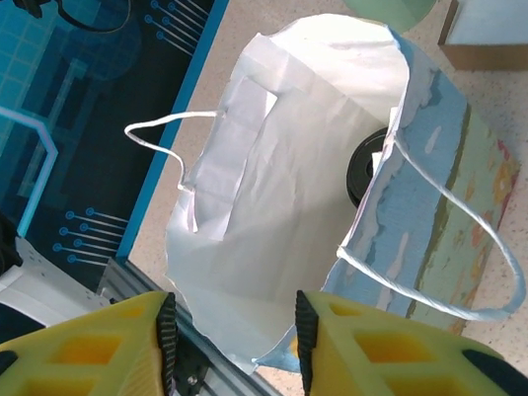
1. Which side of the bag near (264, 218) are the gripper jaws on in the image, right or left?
left
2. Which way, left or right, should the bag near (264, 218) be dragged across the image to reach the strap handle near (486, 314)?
right
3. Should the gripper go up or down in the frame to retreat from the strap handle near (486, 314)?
up
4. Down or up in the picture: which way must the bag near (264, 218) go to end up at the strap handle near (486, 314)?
down
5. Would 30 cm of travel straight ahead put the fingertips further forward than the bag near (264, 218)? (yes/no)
yes
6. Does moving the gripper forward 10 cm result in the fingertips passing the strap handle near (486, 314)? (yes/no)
yes
